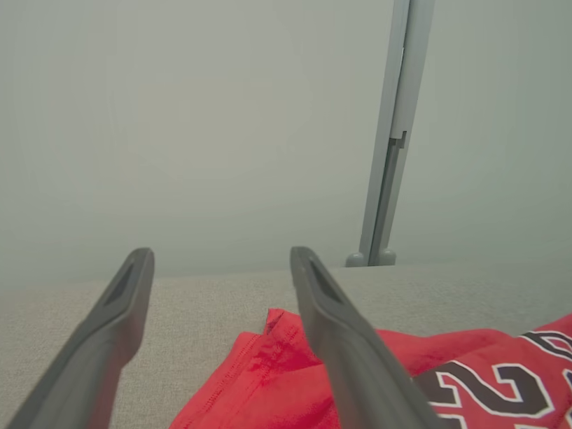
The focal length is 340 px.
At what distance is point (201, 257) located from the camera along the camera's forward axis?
0.727 m

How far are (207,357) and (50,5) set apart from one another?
1.967 ft

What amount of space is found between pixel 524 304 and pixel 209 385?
0.356 m

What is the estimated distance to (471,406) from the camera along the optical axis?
0.226 metres

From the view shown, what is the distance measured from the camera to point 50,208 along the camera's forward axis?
0.609 meters

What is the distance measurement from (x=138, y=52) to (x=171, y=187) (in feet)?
0.805

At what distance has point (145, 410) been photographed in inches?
9.42

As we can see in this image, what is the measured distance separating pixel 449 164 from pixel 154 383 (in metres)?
0.733

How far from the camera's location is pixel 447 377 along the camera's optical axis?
0.243 metres

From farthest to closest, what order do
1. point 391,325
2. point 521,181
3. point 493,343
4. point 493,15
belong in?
1. point 521,181
2. point 493,15
3. point 391,325
4. point 493,343

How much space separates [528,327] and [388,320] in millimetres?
135

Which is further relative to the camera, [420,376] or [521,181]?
[521,181]

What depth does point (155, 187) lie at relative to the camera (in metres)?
0.651

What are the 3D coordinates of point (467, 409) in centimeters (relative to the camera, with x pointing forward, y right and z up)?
(22.4, 11.2, -12.2)

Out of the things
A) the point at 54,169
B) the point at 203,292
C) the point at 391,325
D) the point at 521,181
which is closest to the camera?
the point at 391,325

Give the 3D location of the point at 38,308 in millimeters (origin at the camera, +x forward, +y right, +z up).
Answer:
(359, -293, -112)

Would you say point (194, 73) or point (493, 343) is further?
point (194, 73)

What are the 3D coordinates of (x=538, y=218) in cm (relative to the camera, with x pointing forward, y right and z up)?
(88.7, 58.2, -1.2)

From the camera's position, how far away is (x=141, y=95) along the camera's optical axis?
0.590 m

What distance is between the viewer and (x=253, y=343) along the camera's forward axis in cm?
30.4

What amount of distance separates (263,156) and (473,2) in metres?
0.462

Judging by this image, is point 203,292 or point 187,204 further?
point 187,204

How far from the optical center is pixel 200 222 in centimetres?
69.9
